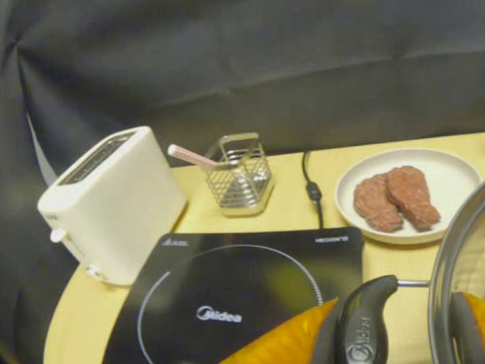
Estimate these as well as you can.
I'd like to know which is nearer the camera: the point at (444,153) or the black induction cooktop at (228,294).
black induction cooktop at (228,294)
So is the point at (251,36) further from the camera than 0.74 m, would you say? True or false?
false
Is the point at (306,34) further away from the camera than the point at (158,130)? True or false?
false
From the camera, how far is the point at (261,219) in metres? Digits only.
0.499
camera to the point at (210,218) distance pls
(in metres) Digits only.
0.555
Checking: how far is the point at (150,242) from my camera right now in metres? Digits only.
0.494
